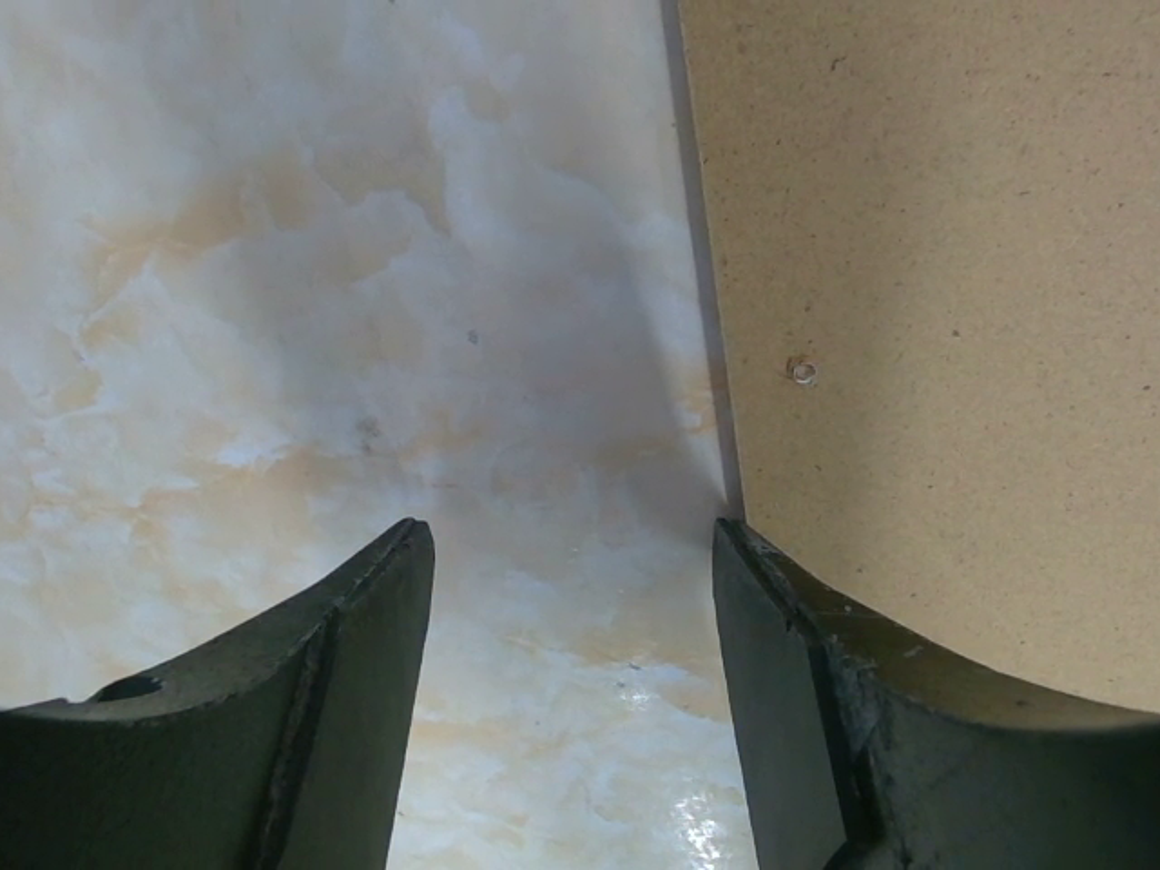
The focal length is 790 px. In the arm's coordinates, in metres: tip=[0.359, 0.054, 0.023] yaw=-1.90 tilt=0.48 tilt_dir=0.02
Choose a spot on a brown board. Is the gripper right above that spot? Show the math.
Brown board: pixel (1014, 176)
Where the gripper would land: (576, 521)
Gap right in the image ≈ 0.065 m
Gap up in the image ≈ 0.067 m
Image right, in the arm's axes = (cos(yaw), sin(yaw)) = (cos(-1.90), sin(-1.90)) = (-0.323, -0.946)
Image up, in the arm's axes = (-sin(yaw), cos(yaw)) = (0.946, -0.323)
Move = gap right · image right + gap up · image up = 0.065 · (-0.323, -0.946) + 0.067 · (0.946, -0.323) = (0.042, -0.083) m
Target = tip + move = (0.359, 0.054) + (0.042, -0.083) = (0.401, -0.029) m
Distance to move = √(0.042² + (-0.083)²) = 0.093 m
Lined up (within 0.02 m)? 0.093 ≥ 0.02, so no
